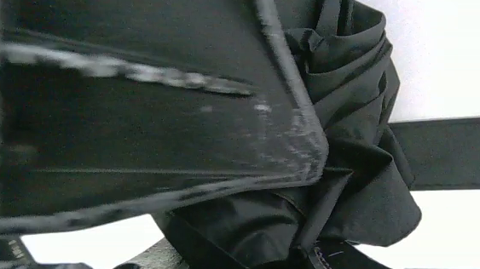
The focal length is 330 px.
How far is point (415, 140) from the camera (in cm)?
16.3
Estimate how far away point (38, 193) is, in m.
0.06
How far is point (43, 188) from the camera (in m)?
0.06
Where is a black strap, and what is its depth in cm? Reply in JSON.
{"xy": [470, 152], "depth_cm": 15.4}
